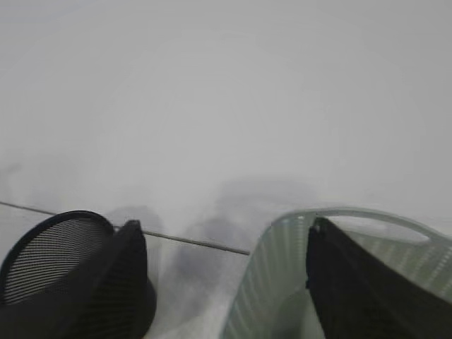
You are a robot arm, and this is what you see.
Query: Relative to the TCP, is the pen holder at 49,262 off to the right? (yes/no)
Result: no
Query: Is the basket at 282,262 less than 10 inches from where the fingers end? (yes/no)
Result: yes
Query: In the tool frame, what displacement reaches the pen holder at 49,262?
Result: left 5.4 inches, down 4.7 inches, forward 4.8 inches
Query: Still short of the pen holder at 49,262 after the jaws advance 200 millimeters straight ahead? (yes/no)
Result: no
